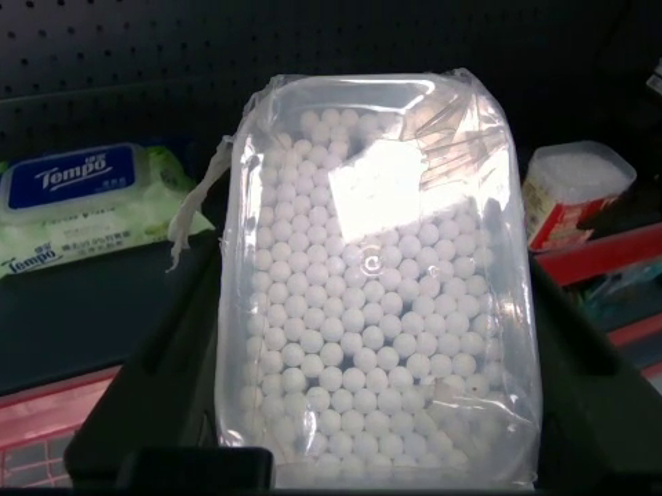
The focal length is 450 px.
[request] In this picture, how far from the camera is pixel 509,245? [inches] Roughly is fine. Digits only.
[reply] 4
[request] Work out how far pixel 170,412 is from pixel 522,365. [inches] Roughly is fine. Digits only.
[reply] 3
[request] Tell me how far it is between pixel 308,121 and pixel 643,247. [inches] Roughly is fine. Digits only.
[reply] 21
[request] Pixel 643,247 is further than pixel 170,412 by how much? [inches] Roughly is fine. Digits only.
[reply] 17
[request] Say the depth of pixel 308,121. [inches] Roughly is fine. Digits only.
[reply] 4
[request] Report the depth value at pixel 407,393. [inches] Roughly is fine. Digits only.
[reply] 4
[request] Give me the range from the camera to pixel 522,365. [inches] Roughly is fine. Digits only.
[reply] 4
